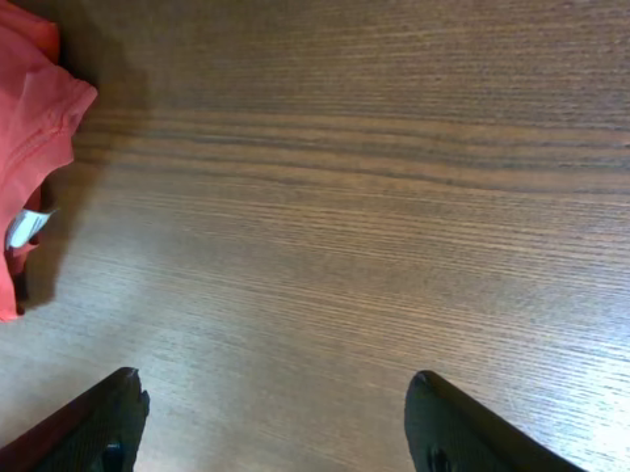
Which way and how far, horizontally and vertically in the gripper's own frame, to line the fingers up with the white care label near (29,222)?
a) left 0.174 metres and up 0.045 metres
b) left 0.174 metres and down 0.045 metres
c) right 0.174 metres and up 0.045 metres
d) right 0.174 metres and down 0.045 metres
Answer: b
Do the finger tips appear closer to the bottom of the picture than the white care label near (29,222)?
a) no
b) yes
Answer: b
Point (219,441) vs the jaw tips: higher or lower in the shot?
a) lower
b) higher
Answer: a
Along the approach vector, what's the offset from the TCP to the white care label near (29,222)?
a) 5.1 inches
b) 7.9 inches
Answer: b
